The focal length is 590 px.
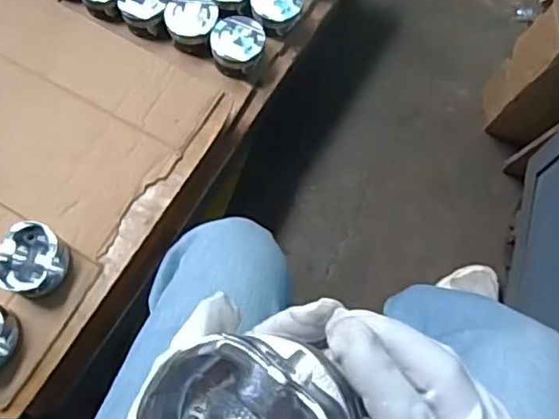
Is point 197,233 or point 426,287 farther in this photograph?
point 426,287

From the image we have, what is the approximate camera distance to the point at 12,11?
92.0 cm

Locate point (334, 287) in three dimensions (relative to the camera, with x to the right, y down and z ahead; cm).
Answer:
(9.5, 13.1, 106.2)

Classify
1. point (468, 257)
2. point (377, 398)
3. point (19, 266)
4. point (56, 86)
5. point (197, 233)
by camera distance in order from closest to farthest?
point (377, 398) → point (197, 233) → point (19, 266) → point (56, 86) → point (468, 257)

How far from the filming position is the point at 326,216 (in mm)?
1087

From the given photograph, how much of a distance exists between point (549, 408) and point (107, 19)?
841 mm

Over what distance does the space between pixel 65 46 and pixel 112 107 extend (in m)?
0.140

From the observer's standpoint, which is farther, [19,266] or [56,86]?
[56,86]

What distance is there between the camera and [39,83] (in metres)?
0.880

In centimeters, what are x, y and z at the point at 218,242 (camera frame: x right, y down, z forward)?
(-5.9, 3.0, 57.1)

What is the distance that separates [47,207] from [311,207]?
0.470m

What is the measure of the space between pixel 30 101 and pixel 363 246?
0.606 m

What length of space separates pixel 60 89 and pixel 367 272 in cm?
59.4

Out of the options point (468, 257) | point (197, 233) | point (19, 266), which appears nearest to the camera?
point (197, 233)

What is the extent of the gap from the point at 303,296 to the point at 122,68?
19.25 inches

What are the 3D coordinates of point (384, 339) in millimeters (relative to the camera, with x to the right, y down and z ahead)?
(45, 55, 267)

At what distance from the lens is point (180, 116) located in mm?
847

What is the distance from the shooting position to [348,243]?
107.6 centimetres

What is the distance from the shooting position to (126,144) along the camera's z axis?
83.3cm

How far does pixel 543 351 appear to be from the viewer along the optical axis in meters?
0.535

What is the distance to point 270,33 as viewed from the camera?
940 mm

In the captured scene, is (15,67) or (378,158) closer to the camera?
(15,67)

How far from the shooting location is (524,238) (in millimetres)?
851
